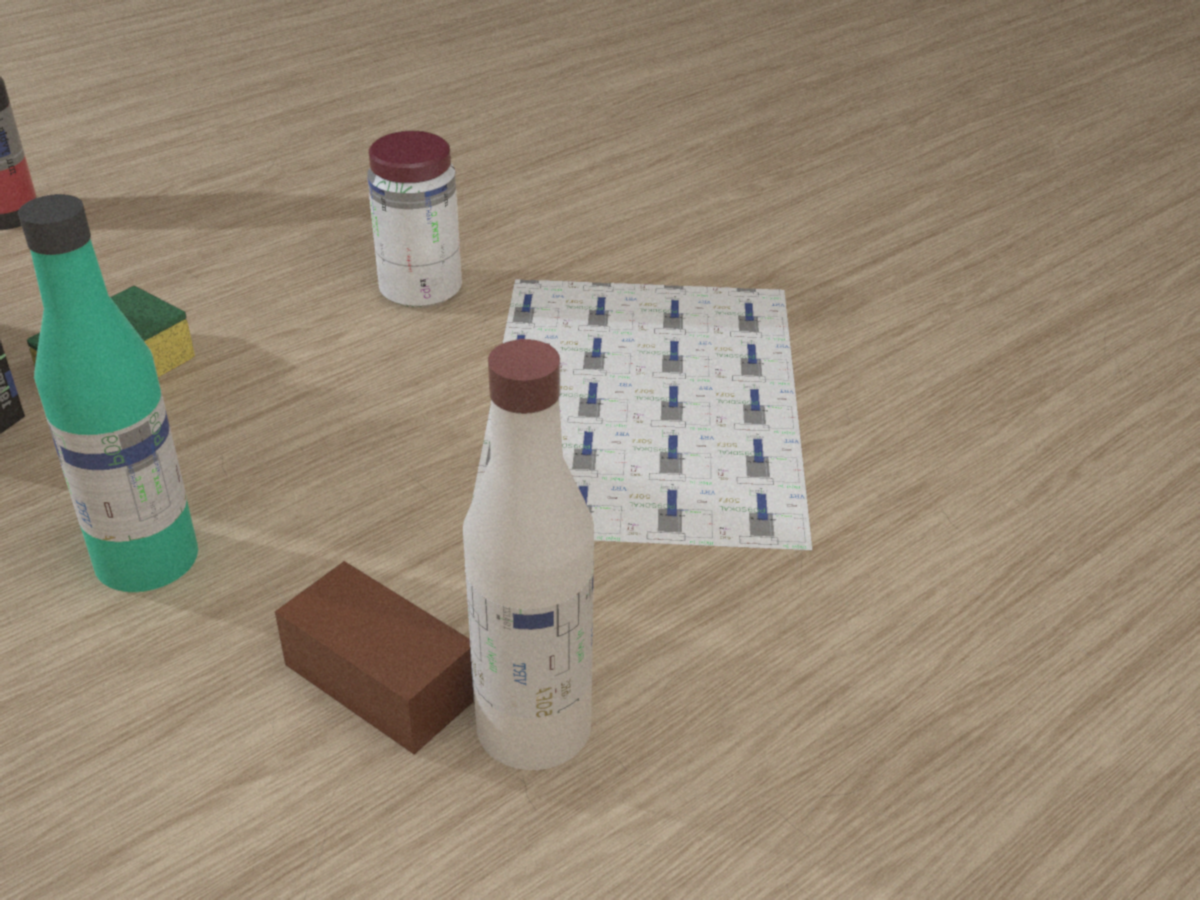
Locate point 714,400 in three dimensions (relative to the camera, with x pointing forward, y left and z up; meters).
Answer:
(0.915, -0.079, 0.034)

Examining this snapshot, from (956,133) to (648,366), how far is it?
0.494 metres

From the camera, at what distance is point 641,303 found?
1.011 m

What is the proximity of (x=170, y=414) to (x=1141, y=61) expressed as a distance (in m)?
1.070

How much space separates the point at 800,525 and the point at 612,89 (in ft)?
2.164

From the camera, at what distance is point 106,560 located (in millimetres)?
749

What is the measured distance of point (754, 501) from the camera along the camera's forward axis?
83.2cm

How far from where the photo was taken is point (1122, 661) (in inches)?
28.76

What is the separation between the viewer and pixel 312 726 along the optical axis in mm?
687

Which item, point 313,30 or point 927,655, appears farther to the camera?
point 313,30

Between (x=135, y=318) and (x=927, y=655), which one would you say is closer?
(x=927, y=655)

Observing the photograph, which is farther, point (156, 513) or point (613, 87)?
point (613, 87)

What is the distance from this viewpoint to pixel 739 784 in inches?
26.08

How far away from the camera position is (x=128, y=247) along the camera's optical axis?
1.067 metres

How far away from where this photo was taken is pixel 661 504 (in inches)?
32.61

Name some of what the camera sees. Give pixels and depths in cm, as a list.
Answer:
- bottle (529,572): 58.1 cm

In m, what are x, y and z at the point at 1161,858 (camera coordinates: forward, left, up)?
(0.632, -0.268, -0.195)

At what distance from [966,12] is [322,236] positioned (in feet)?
2.726
